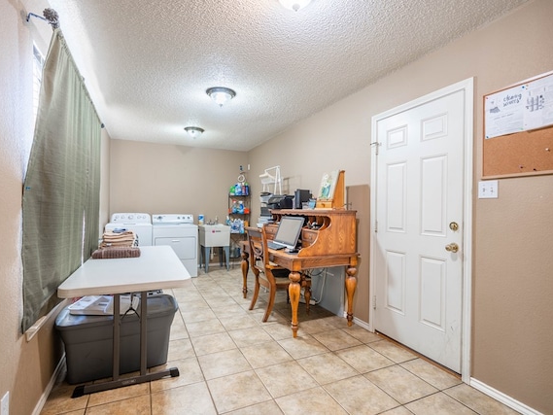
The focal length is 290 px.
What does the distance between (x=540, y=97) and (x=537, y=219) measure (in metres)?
0.65

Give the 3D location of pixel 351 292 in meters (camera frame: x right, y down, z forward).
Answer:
(0.71, 0.80, 2.74)

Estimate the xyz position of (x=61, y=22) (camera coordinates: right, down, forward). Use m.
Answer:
(-1.39, -1.19, 1.81)

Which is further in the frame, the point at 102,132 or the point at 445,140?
the point at 102,132

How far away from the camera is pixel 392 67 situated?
2.41 metres

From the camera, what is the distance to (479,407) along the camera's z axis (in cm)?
167

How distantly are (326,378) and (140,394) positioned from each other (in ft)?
3.86

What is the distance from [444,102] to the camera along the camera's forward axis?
6.77 feet

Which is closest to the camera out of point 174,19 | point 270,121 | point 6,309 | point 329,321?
point 6,309

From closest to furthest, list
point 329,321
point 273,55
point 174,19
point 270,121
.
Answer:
1. point 174,19
2. point 273,55
3. point 329,321
4. point 270,121

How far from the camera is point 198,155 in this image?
18.0 ft

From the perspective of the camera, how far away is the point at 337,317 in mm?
3016

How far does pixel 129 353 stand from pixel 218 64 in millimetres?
2280

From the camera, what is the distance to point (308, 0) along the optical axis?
4.96 feet

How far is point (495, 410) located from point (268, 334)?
5.23 ft

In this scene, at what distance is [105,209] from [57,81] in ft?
10.9

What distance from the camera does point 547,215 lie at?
154cm

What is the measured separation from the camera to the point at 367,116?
2743mm

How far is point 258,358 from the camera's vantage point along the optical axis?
85.2 inches

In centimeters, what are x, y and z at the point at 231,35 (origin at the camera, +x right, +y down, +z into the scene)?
(-31, -119, 197)

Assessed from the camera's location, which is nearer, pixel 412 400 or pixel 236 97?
pixel 412 400

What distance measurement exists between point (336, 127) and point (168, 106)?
77.0 inches
